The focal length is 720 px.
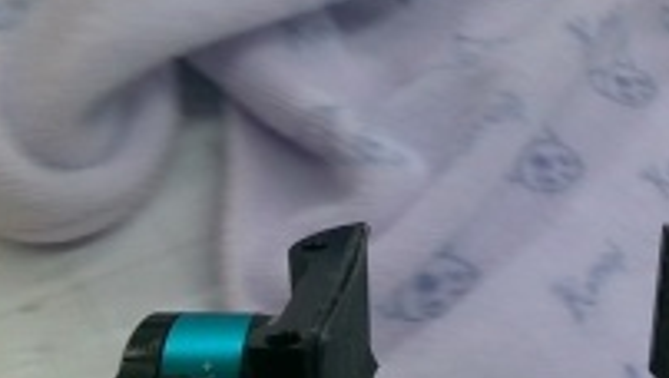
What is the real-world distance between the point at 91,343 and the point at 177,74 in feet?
0.245

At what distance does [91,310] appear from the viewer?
0.450 feet

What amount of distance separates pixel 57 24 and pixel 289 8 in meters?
0.050

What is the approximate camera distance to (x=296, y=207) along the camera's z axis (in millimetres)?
148

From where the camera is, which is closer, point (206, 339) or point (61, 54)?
point (206, 339)

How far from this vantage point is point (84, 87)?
0.148 m

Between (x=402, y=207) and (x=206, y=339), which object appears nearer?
(x=206, y=339)

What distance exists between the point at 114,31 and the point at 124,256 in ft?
0.143

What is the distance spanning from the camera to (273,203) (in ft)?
0.487

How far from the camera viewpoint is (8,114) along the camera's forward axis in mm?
147

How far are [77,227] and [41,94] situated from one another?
2.6cm

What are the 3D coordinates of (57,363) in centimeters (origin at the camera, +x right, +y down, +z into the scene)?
(-4.7, 3.0, 12.9)

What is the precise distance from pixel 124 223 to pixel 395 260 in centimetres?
5.5

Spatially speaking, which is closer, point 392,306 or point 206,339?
point 206,339

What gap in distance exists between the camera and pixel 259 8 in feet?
0.550

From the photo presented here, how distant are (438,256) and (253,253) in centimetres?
3.8

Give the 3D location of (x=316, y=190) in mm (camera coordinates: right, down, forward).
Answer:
(-3, 1, 153)

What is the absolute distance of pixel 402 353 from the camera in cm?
12.8

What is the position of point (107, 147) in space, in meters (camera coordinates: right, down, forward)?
(-0.045, -0.008, 0.153)

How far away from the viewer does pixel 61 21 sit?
5.90 inches

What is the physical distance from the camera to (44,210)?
0.144 m
